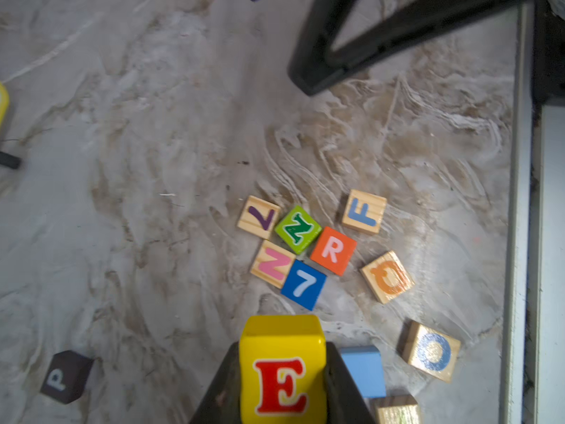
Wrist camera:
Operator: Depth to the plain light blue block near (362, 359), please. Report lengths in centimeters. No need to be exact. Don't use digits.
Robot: Eighteen centimetres
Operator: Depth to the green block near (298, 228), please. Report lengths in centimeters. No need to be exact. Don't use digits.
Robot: Twenty centimetres
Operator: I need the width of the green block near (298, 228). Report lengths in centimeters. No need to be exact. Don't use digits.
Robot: Three centimetres
